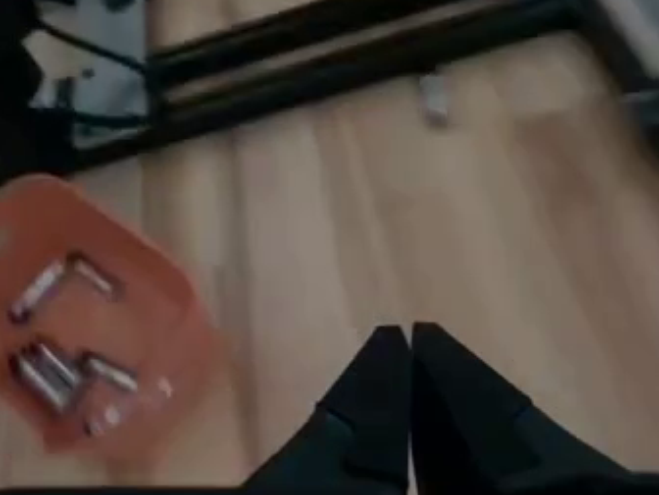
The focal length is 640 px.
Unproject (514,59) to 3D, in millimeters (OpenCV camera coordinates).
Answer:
(118, -119, 405)

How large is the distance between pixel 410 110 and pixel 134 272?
19.4cm

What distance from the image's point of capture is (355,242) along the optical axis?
360mm

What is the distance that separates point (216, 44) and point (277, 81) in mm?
63

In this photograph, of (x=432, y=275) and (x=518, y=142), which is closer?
(x=432, y=275)

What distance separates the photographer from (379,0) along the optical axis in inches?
17.09

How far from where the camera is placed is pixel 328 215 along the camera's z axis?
1.224 feet

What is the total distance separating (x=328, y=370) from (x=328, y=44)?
0.779 ft

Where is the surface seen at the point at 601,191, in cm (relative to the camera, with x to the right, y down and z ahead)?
(14.7, -3.0, 34.6)

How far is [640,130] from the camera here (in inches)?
14.07

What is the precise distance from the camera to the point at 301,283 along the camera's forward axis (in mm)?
353

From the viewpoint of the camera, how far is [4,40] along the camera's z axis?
343 millimetres

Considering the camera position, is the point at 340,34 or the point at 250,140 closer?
the point at 250,140

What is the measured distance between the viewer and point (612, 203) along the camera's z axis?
13.40 inches

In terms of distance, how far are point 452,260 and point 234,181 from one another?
146 millimetres

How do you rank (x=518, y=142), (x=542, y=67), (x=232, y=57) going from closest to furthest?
(x=518, y=142), (x=542, y=67), (x=232, y=57)

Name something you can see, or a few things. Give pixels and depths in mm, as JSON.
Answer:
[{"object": "orange tray", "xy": [59, 329], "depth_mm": 366}]

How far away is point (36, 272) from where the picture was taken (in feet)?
1.245
